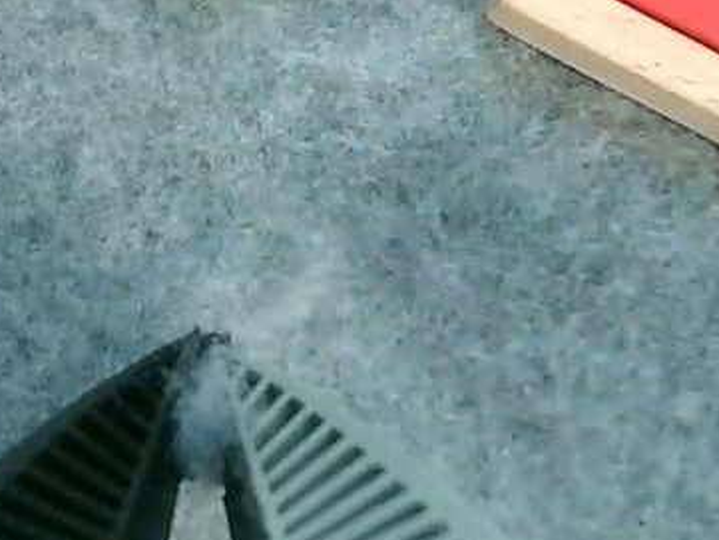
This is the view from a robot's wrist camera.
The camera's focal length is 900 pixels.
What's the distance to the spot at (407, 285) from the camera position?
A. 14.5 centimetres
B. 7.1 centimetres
A
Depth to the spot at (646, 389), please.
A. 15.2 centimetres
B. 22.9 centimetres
A
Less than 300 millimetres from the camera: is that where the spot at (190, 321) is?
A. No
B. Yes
B
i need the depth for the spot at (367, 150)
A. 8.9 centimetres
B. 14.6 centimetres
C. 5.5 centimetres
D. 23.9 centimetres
B
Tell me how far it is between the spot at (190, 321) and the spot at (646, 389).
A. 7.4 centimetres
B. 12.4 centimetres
A
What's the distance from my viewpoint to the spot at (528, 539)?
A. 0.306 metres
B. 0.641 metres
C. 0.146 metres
C
